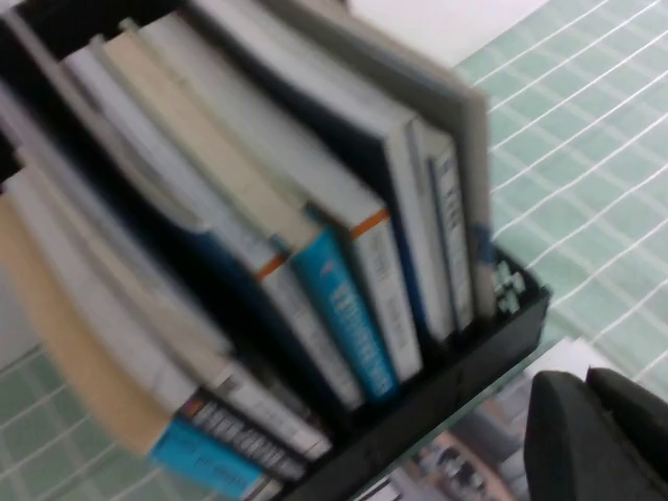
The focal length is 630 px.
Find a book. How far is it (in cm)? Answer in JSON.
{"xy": [309, 244], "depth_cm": 25.2}
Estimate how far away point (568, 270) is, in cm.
56.4
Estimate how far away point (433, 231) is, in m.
0.32
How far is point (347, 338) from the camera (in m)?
0.32
